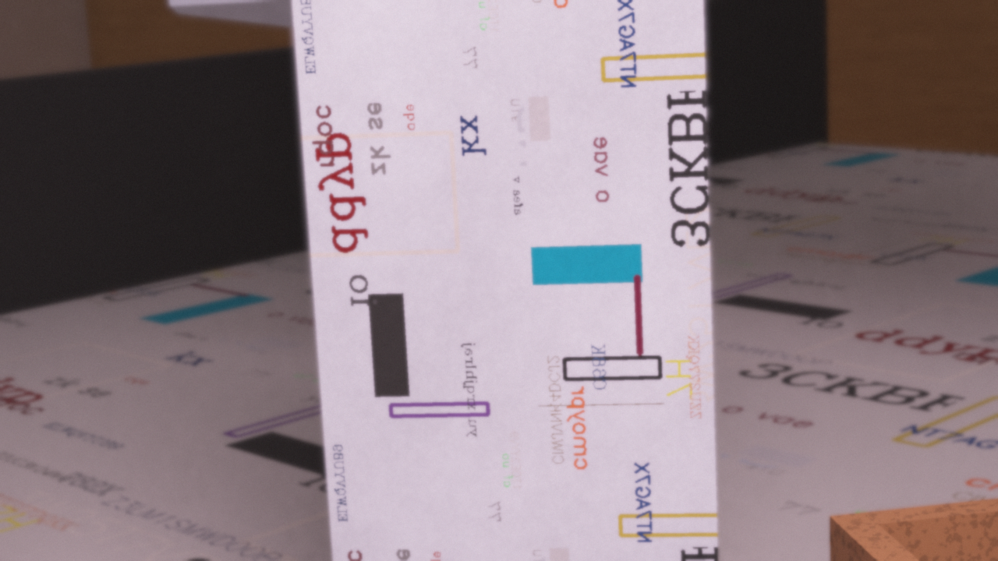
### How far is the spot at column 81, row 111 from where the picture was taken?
0.841m.

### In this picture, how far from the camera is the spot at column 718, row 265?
0.854m.

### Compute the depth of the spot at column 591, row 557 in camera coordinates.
0.333m.

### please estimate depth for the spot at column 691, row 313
0.321m.

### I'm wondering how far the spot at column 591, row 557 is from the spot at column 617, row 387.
0.033m.

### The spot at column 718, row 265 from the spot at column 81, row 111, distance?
0.311m.

